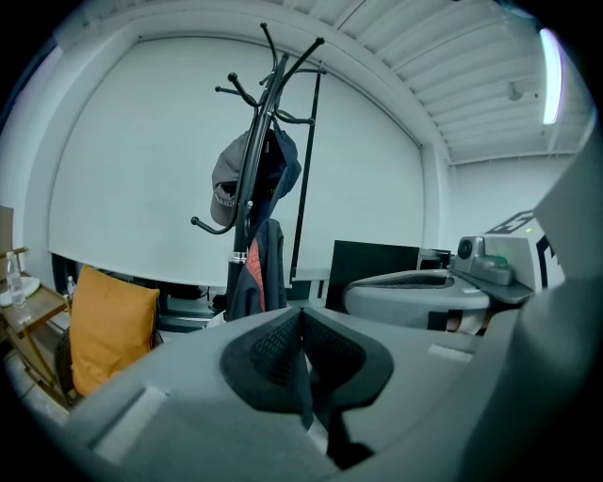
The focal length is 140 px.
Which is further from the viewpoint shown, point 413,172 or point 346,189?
point 413,172

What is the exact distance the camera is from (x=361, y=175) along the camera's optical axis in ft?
3.178

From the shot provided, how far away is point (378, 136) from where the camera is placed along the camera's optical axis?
3.478ft

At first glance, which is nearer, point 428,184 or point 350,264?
point 350,264

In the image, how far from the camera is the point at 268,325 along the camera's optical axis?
0.076m

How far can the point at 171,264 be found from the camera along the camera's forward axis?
519 mm

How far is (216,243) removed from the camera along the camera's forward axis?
0.607 m

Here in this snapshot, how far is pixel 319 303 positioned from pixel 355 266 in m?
1.051

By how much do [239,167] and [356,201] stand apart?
84.9 cm

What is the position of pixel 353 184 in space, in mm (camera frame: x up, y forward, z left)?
(394, 938, -372)

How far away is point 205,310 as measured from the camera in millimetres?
822

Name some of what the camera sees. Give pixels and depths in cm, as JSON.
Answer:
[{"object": "rack", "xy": [252, 187], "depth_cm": 29.0}]

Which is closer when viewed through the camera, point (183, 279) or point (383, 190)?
point (183, 279)

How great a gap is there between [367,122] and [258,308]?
5.109 ft

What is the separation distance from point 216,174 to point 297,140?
0.639 metres

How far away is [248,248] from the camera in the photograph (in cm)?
31.4

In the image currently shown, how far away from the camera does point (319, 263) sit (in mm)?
856

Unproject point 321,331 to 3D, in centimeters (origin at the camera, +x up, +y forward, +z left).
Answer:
(-5.8, 7.9, -1.3)
